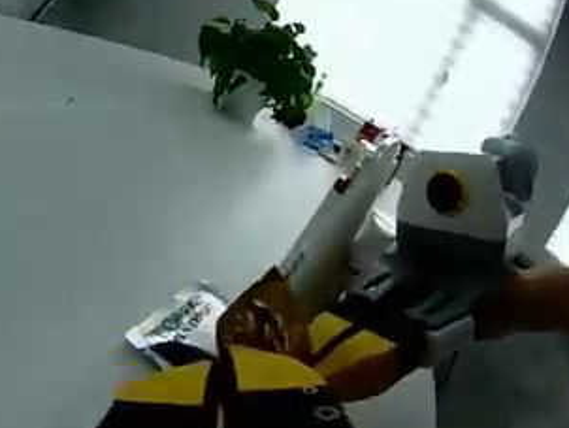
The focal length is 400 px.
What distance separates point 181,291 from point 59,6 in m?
3.456

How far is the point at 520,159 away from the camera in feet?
0.686

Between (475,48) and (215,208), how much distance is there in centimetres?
245.5

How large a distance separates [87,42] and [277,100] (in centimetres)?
60.1

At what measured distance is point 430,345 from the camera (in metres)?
0.169

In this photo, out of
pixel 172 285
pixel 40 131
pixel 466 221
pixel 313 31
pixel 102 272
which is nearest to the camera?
pixel 466 221

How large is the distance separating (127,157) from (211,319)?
0.878 ft

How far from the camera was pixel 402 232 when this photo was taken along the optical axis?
0.246 meters

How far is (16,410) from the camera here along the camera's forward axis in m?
0.142

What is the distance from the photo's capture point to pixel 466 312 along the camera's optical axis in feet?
0.591

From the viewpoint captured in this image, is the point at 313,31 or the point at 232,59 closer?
the point at 232,59

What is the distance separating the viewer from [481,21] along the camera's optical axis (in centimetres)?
217.6

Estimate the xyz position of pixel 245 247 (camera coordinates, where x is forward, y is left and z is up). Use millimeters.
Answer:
(437, 42, -37)

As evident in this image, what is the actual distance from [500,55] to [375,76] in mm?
894

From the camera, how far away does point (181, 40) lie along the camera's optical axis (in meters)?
2.566

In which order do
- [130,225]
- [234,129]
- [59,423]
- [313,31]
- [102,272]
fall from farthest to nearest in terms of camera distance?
1. [313,31]
2. [234,129]
3. [130,225]
4. [102,272]
5. [59,423]

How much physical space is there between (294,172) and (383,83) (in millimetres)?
1817

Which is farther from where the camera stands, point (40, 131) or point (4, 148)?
point (40, 131)

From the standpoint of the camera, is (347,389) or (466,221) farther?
(466,221)

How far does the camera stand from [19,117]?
0.380 metres

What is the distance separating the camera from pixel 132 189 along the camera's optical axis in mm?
401

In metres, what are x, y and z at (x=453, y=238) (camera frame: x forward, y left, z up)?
(0.218, -0.099, -0.016)

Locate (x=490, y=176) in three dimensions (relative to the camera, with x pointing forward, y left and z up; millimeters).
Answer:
(201, -116, 17)
